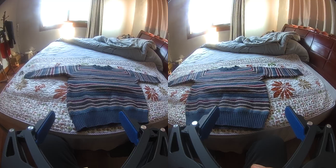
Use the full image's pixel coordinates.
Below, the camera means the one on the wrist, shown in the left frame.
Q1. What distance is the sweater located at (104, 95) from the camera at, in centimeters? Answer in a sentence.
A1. The sweater located at (104, 95) has a depth from the camera of 43.3cm.

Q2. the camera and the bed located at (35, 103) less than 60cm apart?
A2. Yes.

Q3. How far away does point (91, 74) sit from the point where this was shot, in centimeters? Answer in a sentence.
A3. In this image, the depth of point (91, 74) is roughly 58.2cm.

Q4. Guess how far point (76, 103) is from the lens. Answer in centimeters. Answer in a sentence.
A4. Point (76, 103) appears at a camera distance of 39.4cm.

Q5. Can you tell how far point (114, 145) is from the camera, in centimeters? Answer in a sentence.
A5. The range from the camera to point (114, 145) is 37.5cm.

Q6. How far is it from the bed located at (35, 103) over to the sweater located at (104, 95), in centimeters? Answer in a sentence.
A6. The distance of the bed located at (35, 103) from the sweater located at (104, 95) is about 39.1cm.

